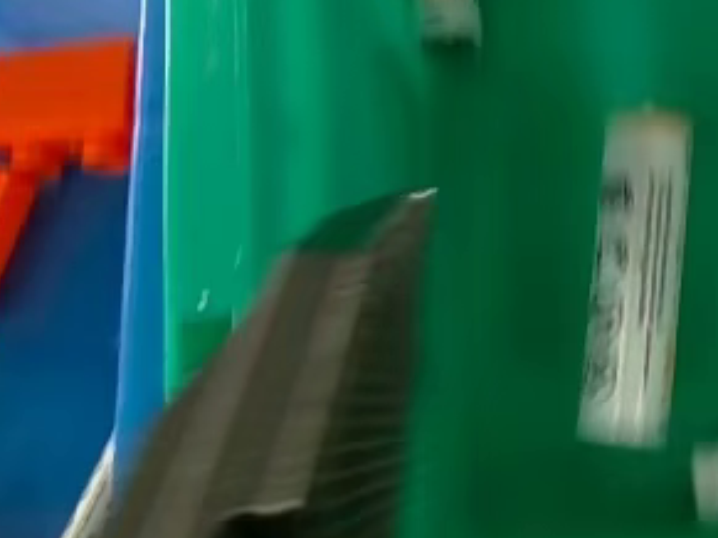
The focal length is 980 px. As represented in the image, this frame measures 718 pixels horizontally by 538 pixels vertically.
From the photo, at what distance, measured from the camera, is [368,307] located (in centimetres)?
7.4

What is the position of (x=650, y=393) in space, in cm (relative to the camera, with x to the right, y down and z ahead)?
(5.0, 2.2, 16.5)

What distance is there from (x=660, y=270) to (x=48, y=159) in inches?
5.07

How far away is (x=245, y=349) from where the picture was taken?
71mm

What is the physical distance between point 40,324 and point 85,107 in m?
0.05

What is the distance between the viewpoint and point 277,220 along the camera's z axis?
0.12 meters

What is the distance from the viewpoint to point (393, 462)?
78 millimetres

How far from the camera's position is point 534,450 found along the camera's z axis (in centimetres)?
17.3

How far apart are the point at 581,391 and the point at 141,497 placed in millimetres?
120

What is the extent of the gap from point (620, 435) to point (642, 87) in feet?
0.22

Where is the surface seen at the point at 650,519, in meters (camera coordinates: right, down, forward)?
(0.049, 0.042, 0.164)

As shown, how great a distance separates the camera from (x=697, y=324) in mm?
169

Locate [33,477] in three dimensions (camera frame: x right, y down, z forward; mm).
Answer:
(-63, 40, 207)

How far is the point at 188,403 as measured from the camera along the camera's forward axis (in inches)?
2.71

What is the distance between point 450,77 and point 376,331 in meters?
0.13

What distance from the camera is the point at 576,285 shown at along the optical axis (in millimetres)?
178

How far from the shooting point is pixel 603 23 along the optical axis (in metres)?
0.19
